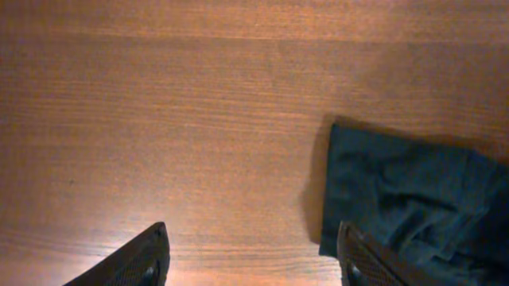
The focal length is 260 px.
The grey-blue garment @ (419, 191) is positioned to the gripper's right.
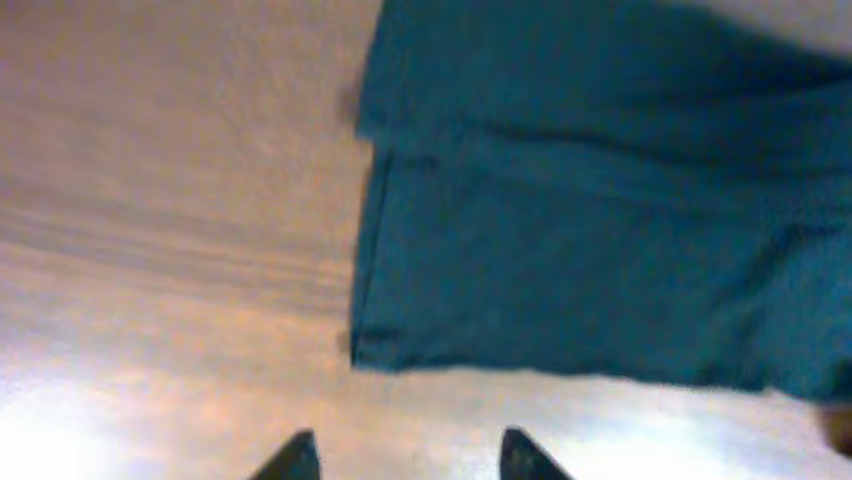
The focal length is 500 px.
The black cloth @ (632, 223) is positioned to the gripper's right.
